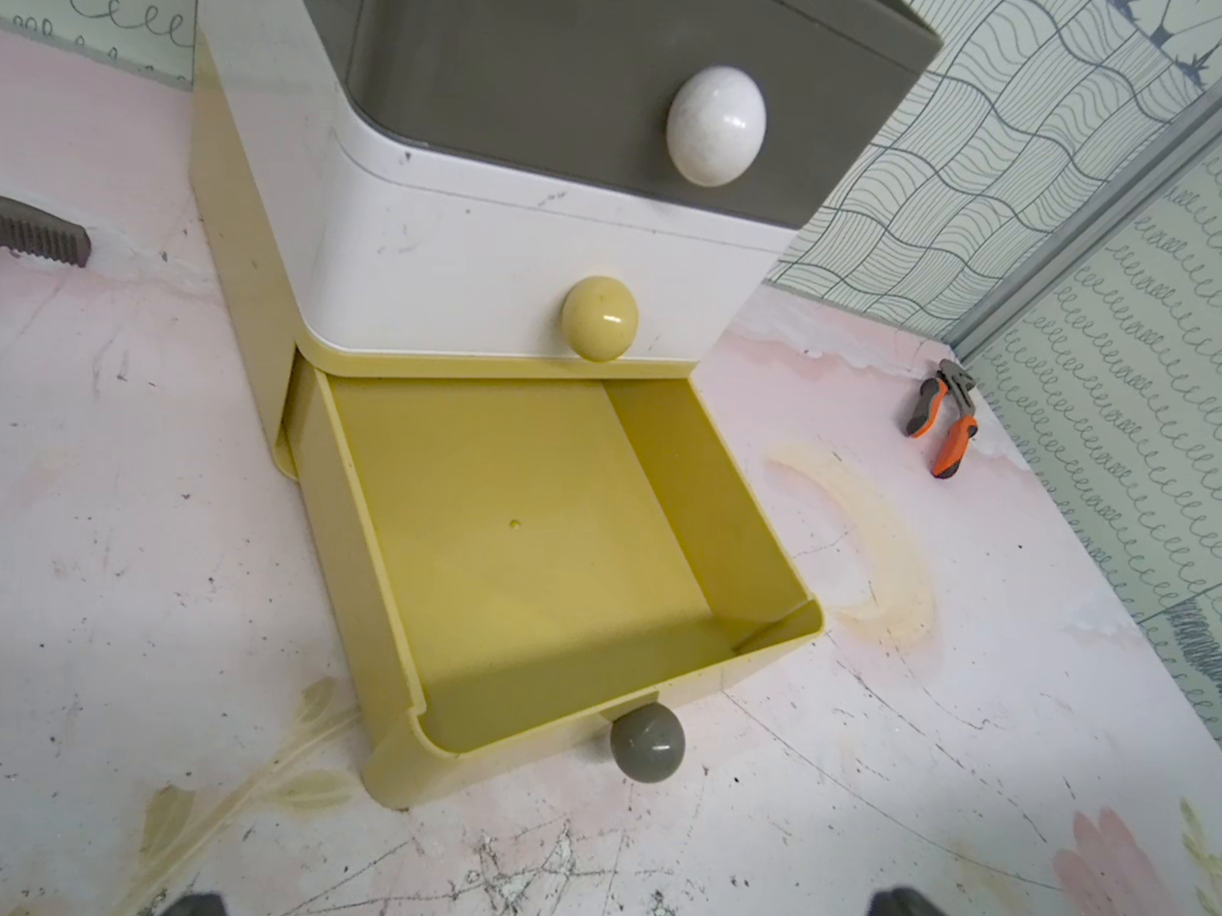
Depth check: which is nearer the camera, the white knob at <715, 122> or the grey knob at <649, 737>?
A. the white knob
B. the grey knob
A
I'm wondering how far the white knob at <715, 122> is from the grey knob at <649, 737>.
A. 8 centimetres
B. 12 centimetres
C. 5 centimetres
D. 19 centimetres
D
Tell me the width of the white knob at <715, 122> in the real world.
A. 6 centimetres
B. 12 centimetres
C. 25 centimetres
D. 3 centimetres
D
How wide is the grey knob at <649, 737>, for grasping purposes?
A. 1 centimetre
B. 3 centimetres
B
